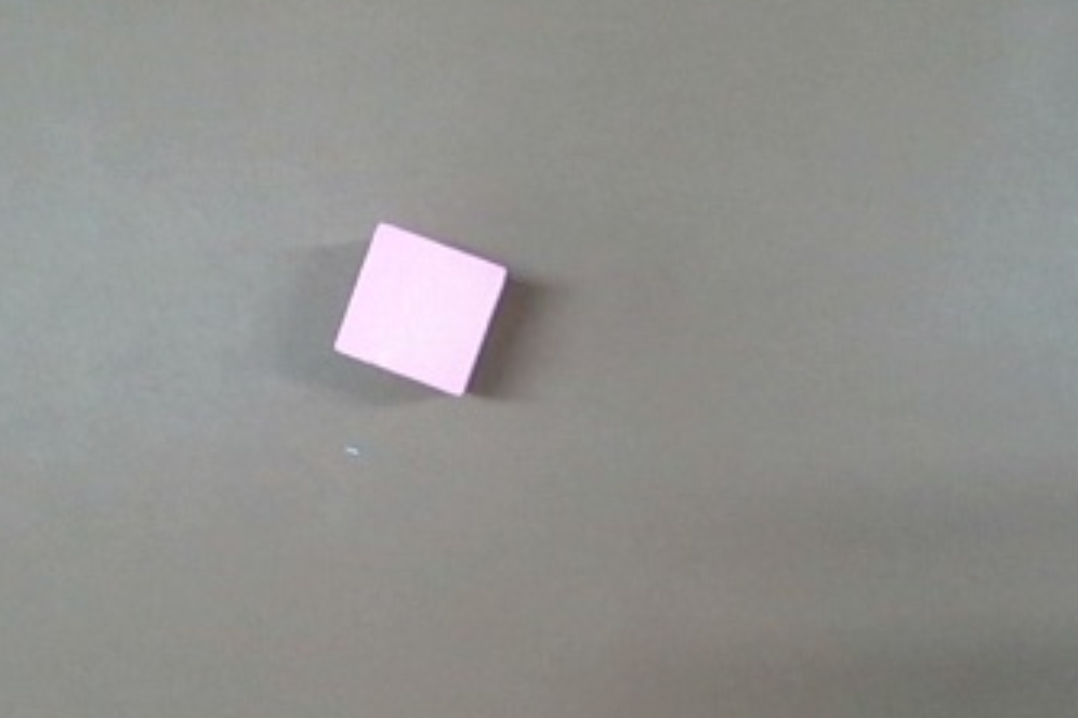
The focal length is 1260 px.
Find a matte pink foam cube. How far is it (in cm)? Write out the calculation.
Pixel: (426, 300)
Endpoints: (355, 285), (486, 333)
Apparent size = √((486 - 355)² + (333 - 285)²) = 140 px
Physical size ≈ 6.1 cm
Depth = focal length · physical size / apparent size = 1260 · 6.1 / 140 = 54.9 cm
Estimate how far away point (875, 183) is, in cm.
61.2
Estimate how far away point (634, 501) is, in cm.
62.4
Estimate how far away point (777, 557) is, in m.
0.626
